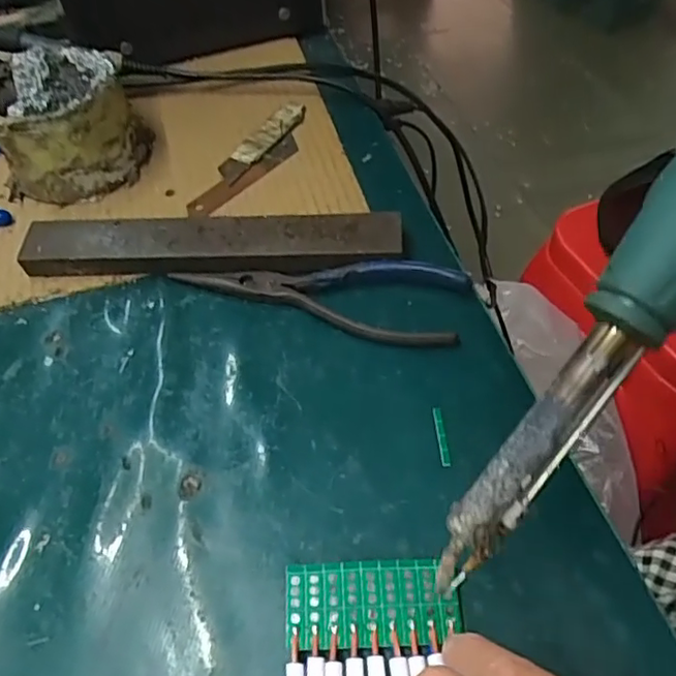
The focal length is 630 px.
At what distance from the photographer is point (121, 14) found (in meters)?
0.450

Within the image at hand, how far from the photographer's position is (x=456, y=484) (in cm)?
26.4

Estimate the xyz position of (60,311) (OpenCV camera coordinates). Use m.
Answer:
(-0.151, -0.014, 0.346)

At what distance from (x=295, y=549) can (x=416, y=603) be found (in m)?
0.052

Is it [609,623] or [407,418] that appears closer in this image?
[609,623]

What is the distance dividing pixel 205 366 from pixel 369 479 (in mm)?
103

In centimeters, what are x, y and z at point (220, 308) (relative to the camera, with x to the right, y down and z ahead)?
(-6.2, -1.6, 33.8)

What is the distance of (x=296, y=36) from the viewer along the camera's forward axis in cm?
49.3

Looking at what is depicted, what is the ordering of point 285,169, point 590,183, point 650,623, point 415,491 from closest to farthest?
point 650,623 → point 415,491 → point 285,169 → point 590,183

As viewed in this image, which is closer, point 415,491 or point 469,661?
point 469,661

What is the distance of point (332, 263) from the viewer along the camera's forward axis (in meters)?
0.335

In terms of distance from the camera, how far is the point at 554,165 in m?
1.581

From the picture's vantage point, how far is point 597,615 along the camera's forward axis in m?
0.229

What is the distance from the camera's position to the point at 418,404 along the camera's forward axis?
0.292 m

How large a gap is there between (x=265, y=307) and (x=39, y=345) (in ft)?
0.390

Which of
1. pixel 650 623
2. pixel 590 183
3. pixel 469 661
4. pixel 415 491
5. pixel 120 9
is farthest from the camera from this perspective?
pixel 590 183

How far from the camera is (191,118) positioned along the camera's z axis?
0.442 meters

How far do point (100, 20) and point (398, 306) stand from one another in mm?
313

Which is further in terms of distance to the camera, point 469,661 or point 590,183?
point 590,183

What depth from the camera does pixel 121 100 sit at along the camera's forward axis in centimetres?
38.0

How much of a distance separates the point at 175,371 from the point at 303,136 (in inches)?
7.57

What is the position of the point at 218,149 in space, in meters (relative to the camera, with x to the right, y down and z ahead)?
(-0.079, -0.124, 0.419)

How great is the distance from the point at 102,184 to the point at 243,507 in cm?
23.2
